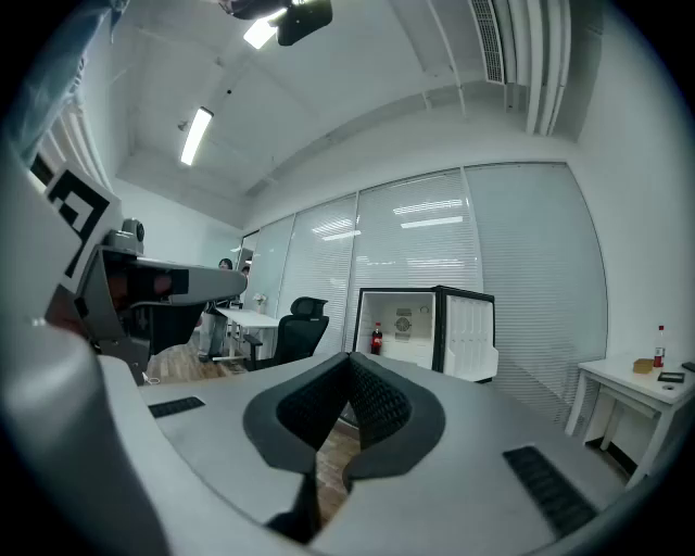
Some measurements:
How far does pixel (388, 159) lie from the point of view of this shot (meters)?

1.67m

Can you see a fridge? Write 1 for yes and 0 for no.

1

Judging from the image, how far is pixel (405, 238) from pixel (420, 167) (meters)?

0.80m

